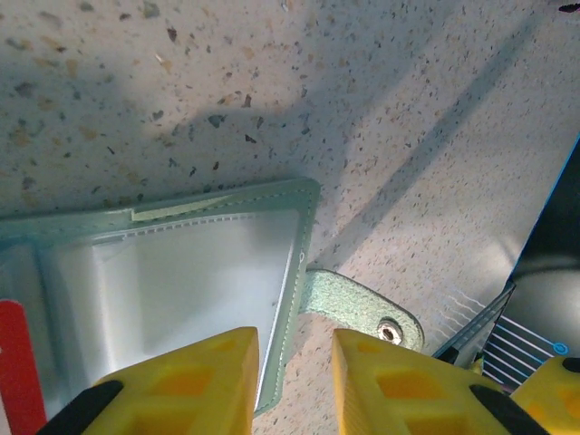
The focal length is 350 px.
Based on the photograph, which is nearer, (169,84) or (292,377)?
(169,84)

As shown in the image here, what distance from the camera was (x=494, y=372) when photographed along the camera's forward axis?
577 mm

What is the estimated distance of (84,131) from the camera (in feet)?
0.224

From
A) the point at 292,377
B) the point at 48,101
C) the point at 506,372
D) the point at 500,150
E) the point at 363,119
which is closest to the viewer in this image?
the point at 48,101

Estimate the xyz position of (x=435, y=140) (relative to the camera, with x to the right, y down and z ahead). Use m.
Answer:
(0.070, -0.037, 0.169)

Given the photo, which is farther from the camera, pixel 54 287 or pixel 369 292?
pixel 369 292

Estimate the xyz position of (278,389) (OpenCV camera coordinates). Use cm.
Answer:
(-0.5, 7.3, 14.9)

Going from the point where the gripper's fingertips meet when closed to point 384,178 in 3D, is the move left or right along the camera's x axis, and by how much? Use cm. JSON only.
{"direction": "right", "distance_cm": 4.0}

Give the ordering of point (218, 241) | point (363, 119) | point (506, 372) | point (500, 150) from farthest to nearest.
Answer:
point (506, 372) > point (500, 150) > point (363, 119) > point (218, 241)

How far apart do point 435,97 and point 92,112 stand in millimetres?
136

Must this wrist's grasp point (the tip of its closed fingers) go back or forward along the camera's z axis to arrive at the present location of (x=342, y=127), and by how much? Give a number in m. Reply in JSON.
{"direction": "forward", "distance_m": 0.026}

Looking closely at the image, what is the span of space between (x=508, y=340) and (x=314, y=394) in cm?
49.7

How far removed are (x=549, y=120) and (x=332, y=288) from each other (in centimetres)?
28.1

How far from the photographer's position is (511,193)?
0.309 meters

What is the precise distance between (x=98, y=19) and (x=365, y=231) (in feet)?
0.413

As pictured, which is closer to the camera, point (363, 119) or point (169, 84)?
point (169, 84)

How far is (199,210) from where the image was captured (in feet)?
0.279

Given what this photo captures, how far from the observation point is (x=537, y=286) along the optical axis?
1.682ft

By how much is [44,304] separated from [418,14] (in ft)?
0.453

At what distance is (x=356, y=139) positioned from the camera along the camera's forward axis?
12.7cm

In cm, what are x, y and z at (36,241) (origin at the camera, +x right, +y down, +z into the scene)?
(-4.7, 0.5, 6.5)

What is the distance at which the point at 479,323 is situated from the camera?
470mm

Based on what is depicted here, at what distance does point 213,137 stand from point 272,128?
0.062 feet

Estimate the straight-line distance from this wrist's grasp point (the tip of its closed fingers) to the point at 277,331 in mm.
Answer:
38

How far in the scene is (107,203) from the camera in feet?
0.252

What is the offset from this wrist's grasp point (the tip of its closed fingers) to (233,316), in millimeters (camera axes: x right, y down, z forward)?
(-19, -3, 17)

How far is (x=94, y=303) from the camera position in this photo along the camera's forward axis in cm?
7.6
